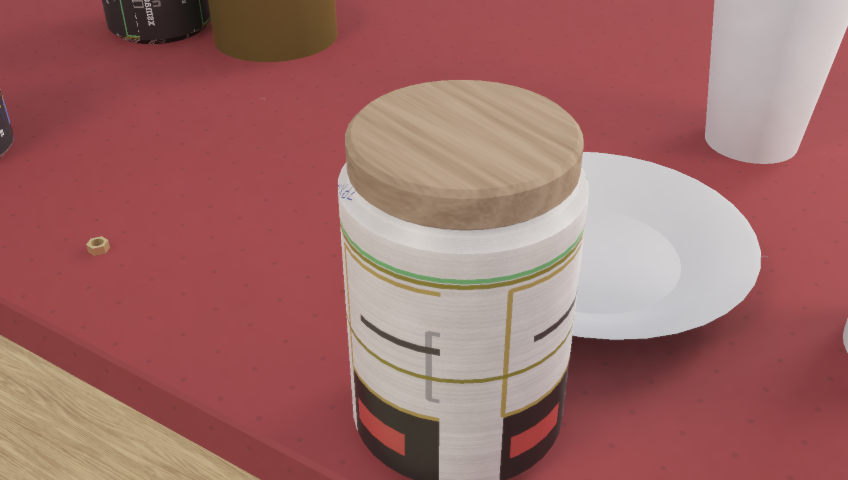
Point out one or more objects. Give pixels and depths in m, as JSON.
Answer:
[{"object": "nut", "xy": [98, 246], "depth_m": 0.476}]

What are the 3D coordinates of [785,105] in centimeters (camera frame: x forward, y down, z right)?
(52.4, -7.7, 20.6)

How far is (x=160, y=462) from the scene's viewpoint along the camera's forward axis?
4.242 feet

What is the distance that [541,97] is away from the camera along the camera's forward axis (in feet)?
1.068

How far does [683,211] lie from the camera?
1.602ft

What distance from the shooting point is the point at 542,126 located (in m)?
0.308

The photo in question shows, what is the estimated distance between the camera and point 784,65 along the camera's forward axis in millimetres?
507

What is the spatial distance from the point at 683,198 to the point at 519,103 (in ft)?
0.667

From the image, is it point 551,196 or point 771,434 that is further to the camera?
point 771,434

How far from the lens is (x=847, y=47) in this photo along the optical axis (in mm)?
689

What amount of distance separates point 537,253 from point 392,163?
2.12 inches

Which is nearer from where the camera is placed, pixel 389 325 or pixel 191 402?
pixel 389 325

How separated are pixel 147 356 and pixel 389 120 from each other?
0.179m

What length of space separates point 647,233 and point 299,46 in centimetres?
31.3

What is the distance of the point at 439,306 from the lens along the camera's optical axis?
0.296 meters

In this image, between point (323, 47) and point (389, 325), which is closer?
point (389, 325)

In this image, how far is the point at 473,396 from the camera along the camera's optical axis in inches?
12.55

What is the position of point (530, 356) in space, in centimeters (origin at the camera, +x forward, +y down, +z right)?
(31.7, 4.0, 3.7)
